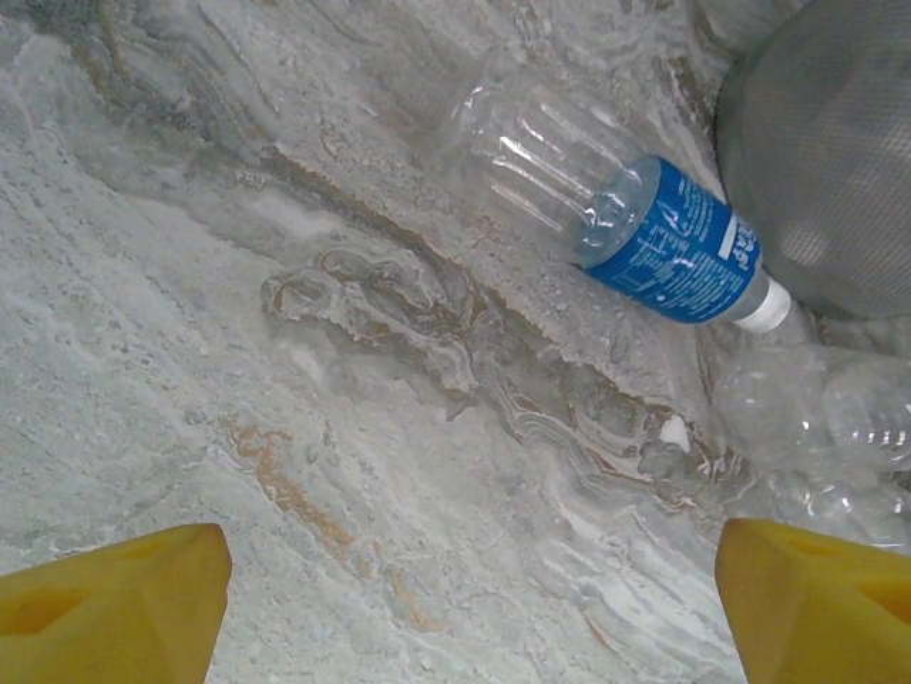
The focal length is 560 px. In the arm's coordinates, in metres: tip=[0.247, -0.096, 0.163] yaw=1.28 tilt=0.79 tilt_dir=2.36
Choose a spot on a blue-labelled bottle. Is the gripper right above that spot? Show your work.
Blue-labelled bottle: pixel (669, 257)
Spot straight below the gripper: (312, 508)
Error right in the picture: about 0.145 m
Error up in the picture: about 0.110 m
Picture right, in the arm's axes = (cos(yaw), sin(yaw)) = (cos(1.28), sin(1.28)) = (0.287, 0.958)
Picture up, in the arm's axes = (-sin(yaw), cos(yaw)) = (-0.958, 0.287)
Move = error right * picture right + error up * picture up = 0.145 * (0.287, 0.958) + 0.110 * (-0.958, 0.287) = (-0.064, 0.170) m
New position = tip + move = (0.247, -0.096) + (-0.064, 0.170) = (0.183, 0.074) m
Length of the move = sqrt((-0.064)^2 + 0.170^2) = 0.182 m
Lined up (within 0.02 m)? 0.182 >= 0.02, so no
